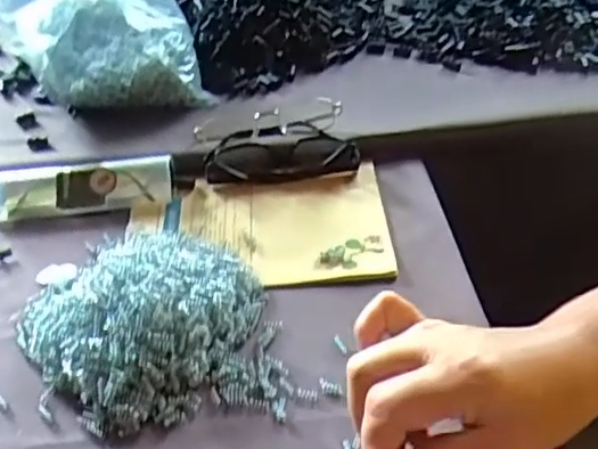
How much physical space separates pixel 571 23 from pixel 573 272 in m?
0.264

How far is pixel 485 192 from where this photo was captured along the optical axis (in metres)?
0.630

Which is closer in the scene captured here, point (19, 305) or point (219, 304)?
point (219, 304)

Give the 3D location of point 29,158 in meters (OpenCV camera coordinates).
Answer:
(-0.245, -0.059, 0.633)

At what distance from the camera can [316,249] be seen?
541mm

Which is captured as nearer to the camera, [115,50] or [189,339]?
[189,339]

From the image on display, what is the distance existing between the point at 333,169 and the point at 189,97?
0.177 meters

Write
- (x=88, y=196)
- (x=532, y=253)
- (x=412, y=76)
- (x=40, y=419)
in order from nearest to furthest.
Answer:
(x=40, y=419), (x=88, y=196), (x=532, y=253), (x=412, y=76)

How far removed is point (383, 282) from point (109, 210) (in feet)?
0.816

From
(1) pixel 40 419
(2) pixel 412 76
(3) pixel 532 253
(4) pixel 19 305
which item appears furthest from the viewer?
(2) pixel 412 76

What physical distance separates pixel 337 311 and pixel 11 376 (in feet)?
0.741

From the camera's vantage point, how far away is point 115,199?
60.0 centimetres

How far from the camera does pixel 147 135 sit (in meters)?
0.682

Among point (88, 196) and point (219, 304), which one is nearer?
point (219, 304)

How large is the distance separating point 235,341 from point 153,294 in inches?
2.50

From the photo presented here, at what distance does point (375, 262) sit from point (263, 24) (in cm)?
34.2

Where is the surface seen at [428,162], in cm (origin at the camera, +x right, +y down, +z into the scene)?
(11.4, -5.4, 61.7)

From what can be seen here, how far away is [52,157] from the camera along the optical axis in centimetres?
63.0

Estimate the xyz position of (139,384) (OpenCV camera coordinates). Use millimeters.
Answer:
(-100, 101, 435)

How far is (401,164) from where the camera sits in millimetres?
616

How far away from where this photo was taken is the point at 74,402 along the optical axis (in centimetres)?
44.4

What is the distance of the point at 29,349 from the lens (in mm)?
477

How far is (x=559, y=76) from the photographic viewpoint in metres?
0.682
